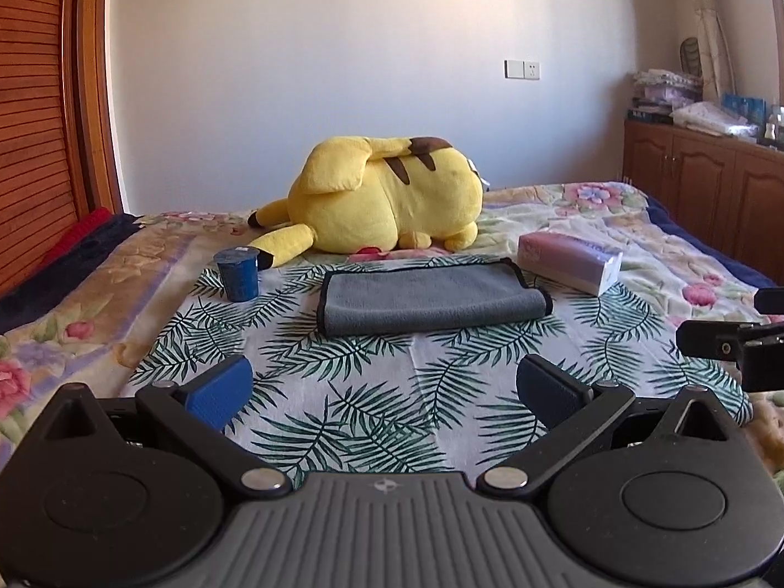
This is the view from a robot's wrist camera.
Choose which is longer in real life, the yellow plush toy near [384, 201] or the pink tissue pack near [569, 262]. yellow plush toy
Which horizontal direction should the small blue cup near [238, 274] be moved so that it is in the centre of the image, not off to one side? right
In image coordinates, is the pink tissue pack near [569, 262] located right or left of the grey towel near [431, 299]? right
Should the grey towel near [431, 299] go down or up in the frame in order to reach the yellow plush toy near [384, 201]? up
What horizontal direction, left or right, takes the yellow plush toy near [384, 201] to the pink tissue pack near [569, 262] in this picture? right
